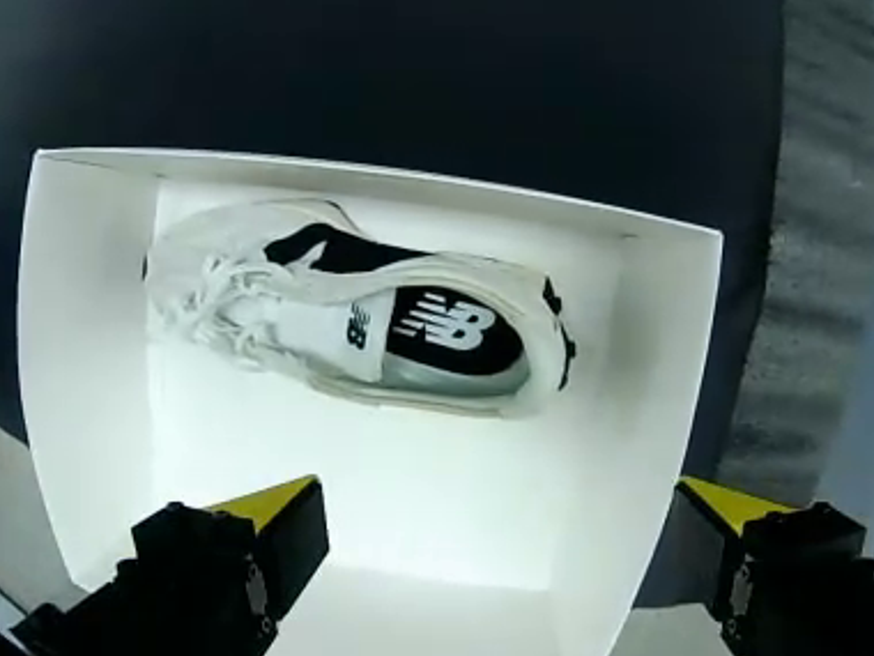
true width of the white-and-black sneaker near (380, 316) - 8.7 centimetres
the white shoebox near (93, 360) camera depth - 25.9 centimetres
